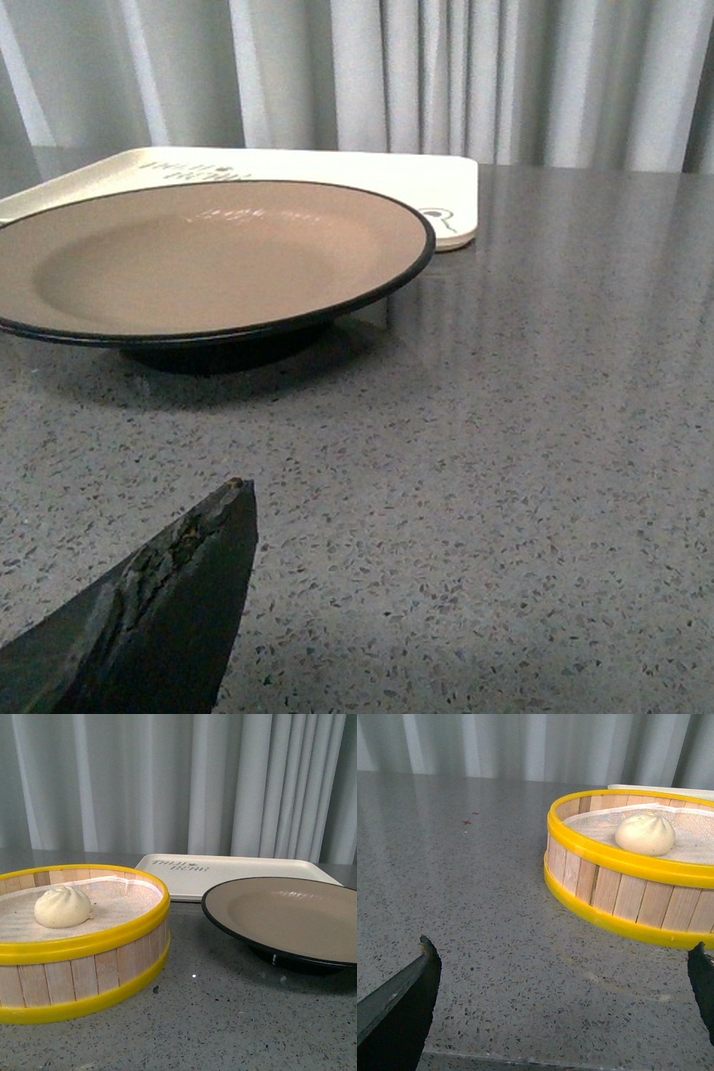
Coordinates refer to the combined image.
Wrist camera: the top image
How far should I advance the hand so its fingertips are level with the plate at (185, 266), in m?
about 0.231 m

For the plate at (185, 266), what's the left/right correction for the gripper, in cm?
left: 14.7 cm

